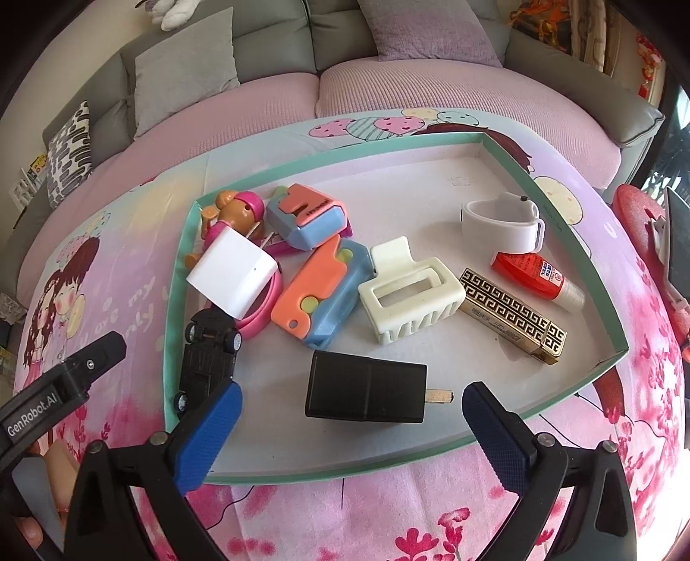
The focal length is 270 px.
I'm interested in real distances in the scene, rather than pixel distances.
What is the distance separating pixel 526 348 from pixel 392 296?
90 mm

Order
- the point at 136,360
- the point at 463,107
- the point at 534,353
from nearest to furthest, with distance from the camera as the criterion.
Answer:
the point at 534,353 → the point at 136,360 → the point at 463,107

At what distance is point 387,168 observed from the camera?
8.76 inches

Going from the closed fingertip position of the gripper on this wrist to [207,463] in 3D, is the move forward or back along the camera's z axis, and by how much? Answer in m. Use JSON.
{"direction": "back", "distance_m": 0.057}

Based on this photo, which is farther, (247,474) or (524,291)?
(524,291)

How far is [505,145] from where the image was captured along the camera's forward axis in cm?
22.8

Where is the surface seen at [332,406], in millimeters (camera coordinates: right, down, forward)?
(-7, 42, 105)

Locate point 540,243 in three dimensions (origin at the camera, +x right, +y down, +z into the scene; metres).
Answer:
(0.124, -0.040, 0.137)

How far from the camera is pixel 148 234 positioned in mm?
248

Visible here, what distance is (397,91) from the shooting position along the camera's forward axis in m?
0.356

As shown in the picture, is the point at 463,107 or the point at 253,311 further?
the point at 463,107

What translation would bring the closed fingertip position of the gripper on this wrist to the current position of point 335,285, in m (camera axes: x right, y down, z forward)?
(-0.009, -0.048, 0.023)

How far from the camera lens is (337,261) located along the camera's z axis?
15.8cm

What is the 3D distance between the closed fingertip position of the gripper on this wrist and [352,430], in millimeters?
34

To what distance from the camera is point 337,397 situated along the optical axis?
10.6 cm

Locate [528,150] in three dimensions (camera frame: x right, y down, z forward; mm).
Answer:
(213, -185, 223)

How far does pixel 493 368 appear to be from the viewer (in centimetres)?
13.8

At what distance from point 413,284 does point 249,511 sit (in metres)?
0.171

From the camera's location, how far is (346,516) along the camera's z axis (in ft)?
0.373

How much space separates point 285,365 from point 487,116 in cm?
41.1

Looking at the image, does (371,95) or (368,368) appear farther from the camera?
(371,95)

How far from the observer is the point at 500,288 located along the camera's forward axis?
0.466 feet

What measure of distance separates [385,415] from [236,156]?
13.53 inches

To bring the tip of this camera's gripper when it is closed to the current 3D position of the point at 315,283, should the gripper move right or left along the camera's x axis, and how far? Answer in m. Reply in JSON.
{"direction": "left", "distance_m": 0.022}

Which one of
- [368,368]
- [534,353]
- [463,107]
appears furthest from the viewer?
[463,107]

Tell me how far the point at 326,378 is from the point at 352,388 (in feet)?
0.039

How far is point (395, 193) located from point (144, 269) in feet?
0.874
